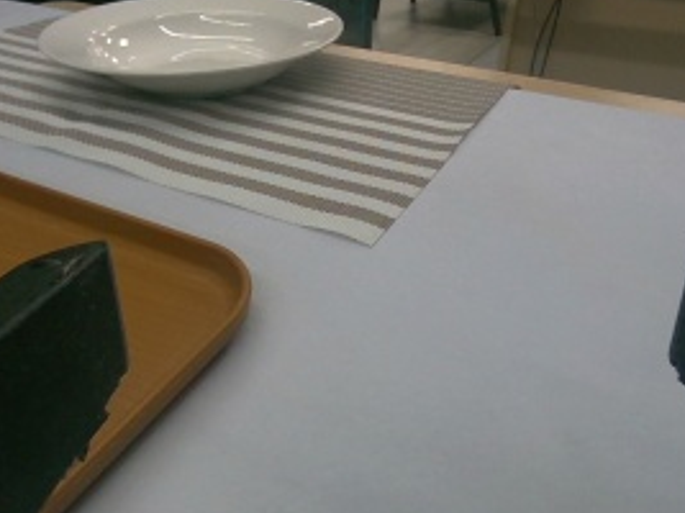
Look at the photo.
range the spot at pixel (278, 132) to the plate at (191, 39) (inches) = 7.1
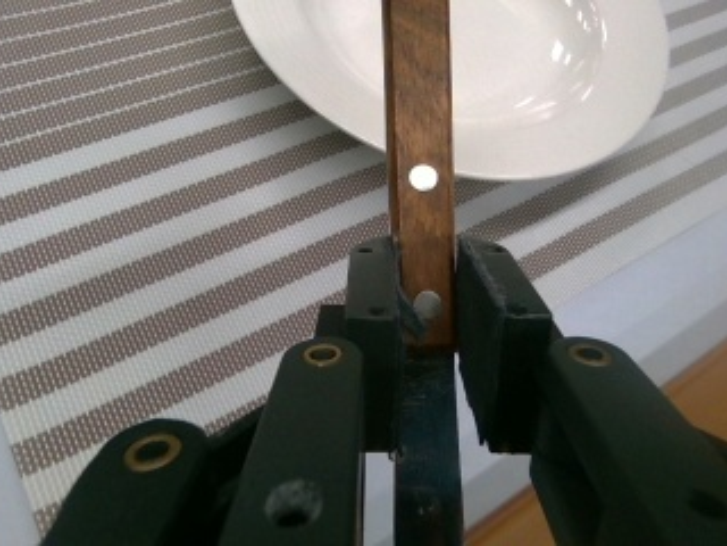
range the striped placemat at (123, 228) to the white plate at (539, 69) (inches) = 8.2
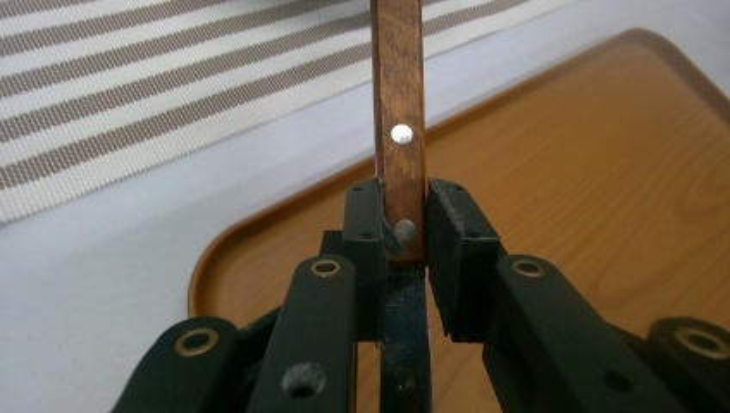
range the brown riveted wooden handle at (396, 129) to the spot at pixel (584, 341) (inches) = 2.5
